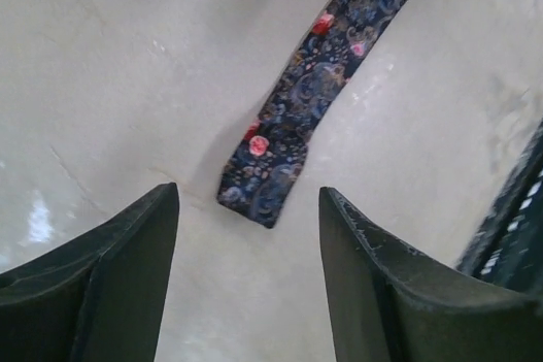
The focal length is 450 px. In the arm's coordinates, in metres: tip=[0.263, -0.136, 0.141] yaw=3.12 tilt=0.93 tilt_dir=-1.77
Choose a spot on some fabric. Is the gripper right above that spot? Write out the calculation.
Fabric: pixel (265, 164)
Going straight down, the gripper lands at: (208, 174)
Offset right in the picture: about 0.028 m
Offset up in the picture: about 0.007 m
Picture right, in the arm's axes = (cos(yaw), sin(yaw)) = (cos(3.12), sin(3.12)) = (-1.000, 0.022)
Picture up, in the arm's axes = (-sin(yaw), cos(yaw)) = (-0.022, -1.000)
Move = offset right * picture right + offset up * picture up = 0.028 * (-1.000, 0.022) + 0.007 * (-0.022, -1.000) = (-0.028, -0.006) m
Goal = tip + move = (0.263, -0.136) + (-0.028, -0.006) = (0.235, -0.142) m
Distance to move = sqrt((-0.028)^2 + (-0.006)^2) = 0.029 m
Lined up (within 0.02 m)? 0.029 >= 0.02, so no
